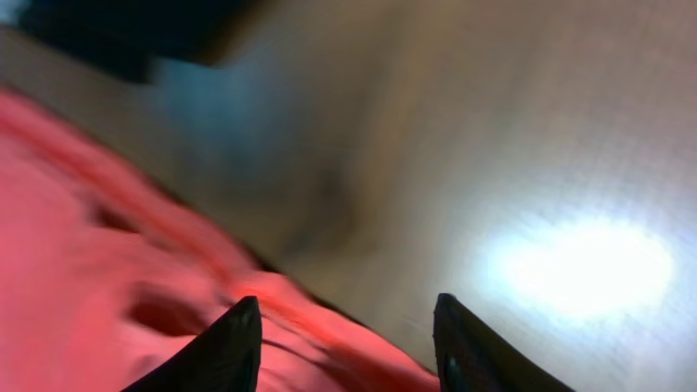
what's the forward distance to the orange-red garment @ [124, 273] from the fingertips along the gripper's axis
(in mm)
61 millimeters.
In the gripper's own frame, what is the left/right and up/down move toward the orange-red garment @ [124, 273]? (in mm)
Left by 103 millimeters, down by 31 millimeters.
